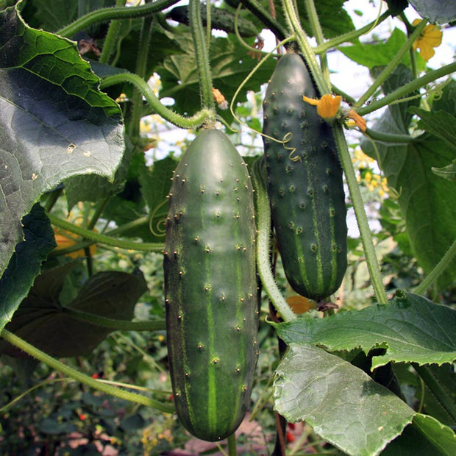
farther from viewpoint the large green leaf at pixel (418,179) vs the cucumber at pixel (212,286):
The large green leaf.
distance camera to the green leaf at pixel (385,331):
40cm.
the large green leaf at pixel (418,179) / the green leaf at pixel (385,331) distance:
22cm.
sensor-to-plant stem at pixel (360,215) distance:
44cm.
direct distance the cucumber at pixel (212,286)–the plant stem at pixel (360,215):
9cm.
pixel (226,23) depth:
54cm.
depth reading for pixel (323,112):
44cm.
